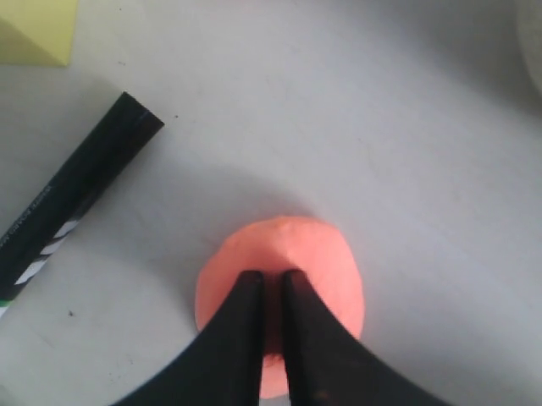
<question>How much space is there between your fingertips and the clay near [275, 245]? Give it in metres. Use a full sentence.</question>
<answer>The gap from the gripper tips to the clay near [275, 245] is around 0.016 metres.</answer>
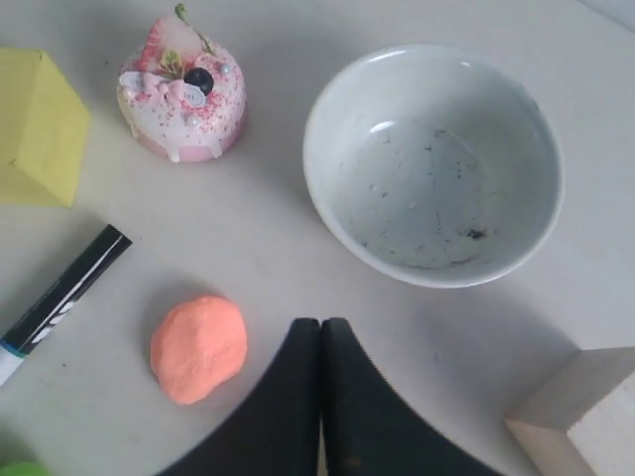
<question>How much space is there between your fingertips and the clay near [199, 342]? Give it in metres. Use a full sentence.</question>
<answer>The gap from the gripper tips to the clay near [199, 342] is around 0.139 metres.</answer>
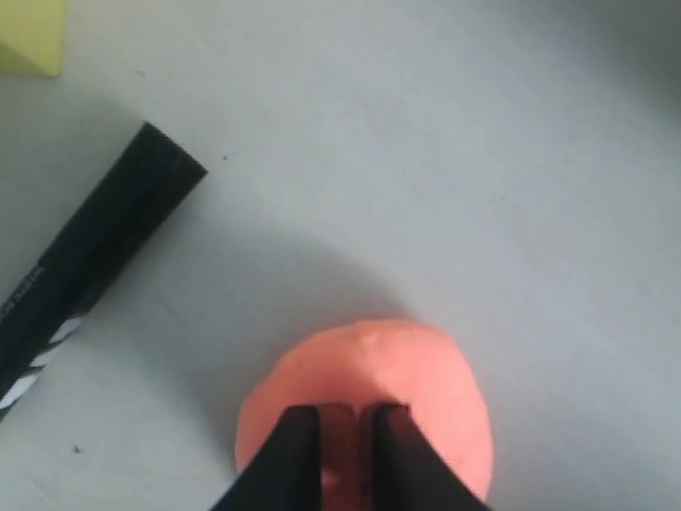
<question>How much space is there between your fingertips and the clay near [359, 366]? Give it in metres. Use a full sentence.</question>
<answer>The gap from the gripper tips to the clay near [359, 366] is around 0.017 metres.</answer>
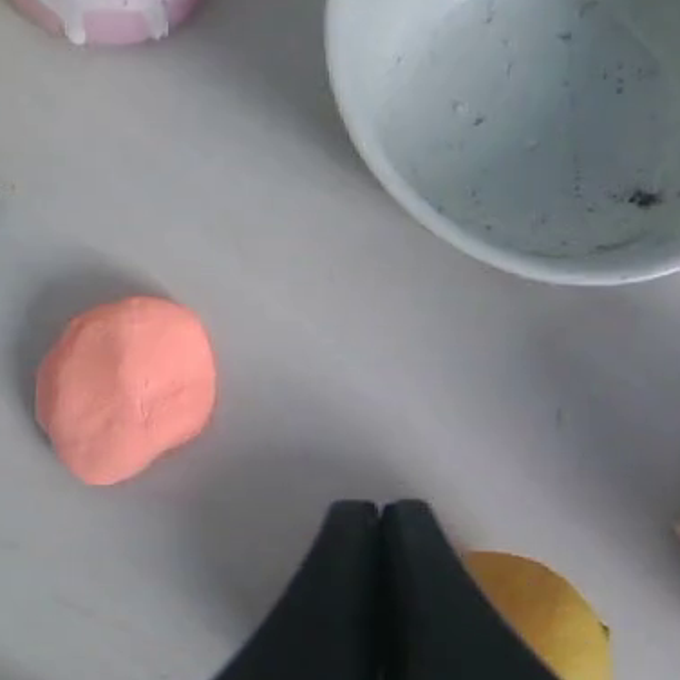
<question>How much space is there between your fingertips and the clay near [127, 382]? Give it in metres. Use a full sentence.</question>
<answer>The gap from the gripper tips to the clay near [127, 382] is around 0.137 metres.</answer>
